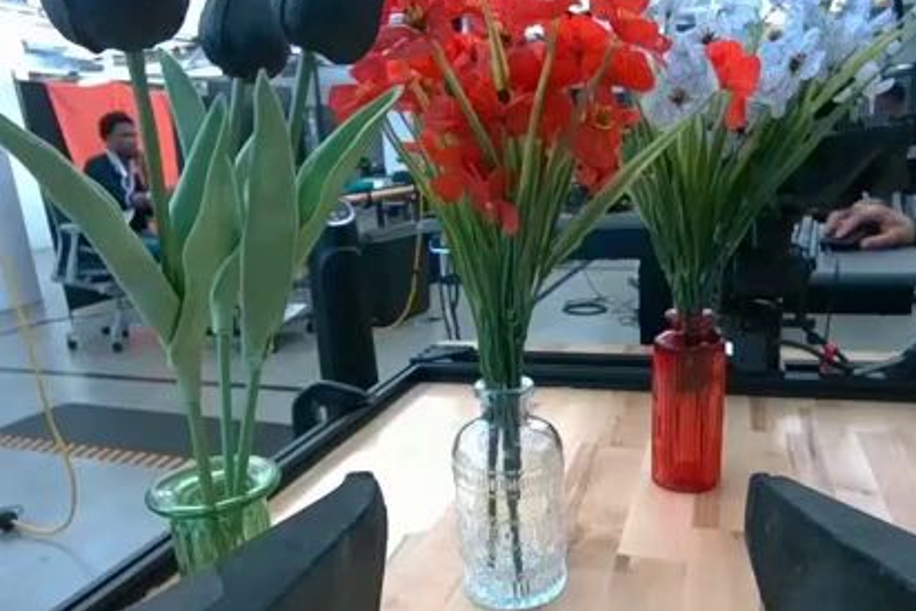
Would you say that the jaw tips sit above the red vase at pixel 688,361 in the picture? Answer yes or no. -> no
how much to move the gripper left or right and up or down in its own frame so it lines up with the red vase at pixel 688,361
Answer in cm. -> 10.6 to the right / 9.1 down
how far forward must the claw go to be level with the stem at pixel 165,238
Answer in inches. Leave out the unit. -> 4.9
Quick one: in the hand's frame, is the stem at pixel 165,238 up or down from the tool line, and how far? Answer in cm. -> 2.0 up
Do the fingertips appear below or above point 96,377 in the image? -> below
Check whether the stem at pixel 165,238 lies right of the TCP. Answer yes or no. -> no
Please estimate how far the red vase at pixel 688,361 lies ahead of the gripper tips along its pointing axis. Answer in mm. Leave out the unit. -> 340
